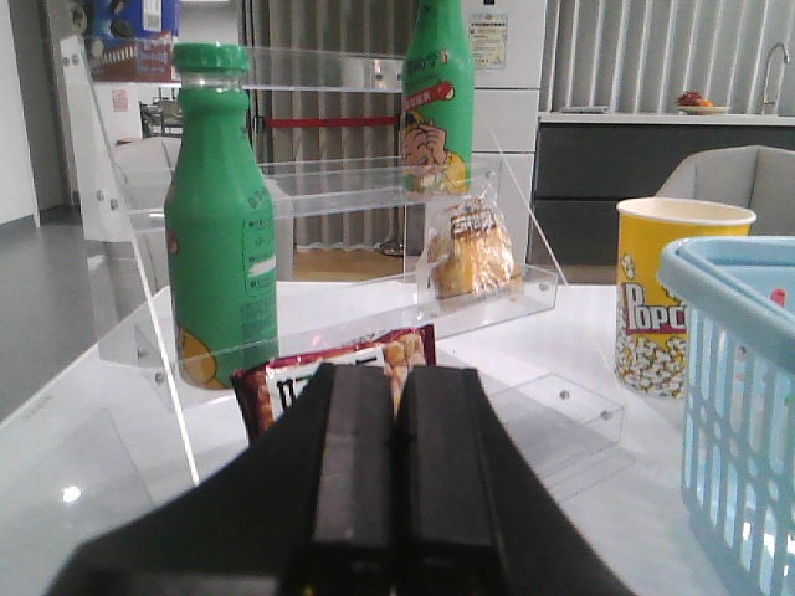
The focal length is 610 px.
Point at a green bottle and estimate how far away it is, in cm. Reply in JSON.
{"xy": [219, 207], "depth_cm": 35.8}
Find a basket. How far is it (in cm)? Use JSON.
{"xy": [733, 282], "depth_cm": 32.5}
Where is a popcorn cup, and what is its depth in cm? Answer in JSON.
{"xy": [650, 328], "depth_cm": 58.3}
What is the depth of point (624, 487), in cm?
46.3
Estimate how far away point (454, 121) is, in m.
0.534
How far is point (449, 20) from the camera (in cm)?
52.6
